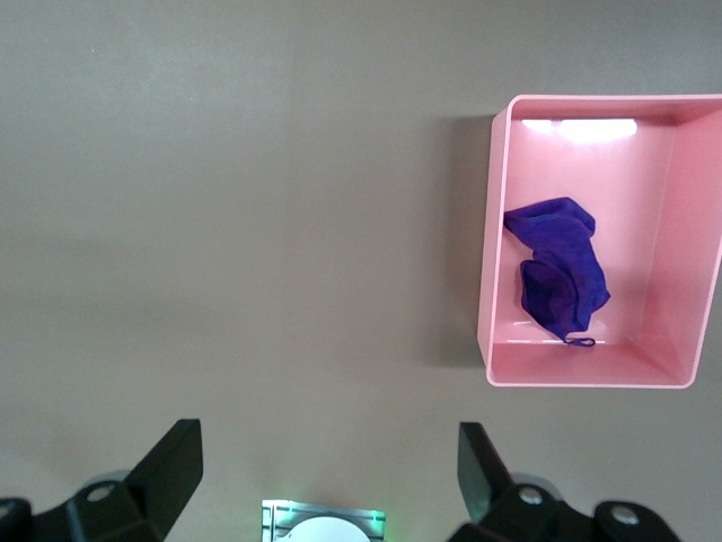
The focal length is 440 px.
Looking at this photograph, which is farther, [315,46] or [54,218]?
[54,218]

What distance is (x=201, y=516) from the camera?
27.78 inches

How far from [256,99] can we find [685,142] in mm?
517

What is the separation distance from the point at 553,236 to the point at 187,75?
482 millimetres

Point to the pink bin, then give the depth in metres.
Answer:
(496, 250), 0.475 metres

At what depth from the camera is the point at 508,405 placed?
63.2cm

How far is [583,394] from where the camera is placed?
0.623 metres

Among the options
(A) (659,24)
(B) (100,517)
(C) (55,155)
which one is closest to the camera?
(B) (100,517)

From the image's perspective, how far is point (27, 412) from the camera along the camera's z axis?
2.182 feet

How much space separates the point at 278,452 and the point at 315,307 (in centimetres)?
24.5

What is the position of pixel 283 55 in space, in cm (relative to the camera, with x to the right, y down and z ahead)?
(-9.6, -26.0, 52.0)

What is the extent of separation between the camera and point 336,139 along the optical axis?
54.3cm

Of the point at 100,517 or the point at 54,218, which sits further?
the point at 54,218

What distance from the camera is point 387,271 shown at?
58.6 cm

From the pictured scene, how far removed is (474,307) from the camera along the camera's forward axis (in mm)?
595

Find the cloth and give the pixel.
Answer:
(561, 268)

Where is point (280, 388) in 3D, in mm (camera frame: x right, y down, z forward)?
(-122, 170, 638)

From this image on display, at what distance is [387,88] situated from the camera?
52.6 centimetres

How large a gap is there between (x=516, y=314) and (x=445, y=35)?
363mm
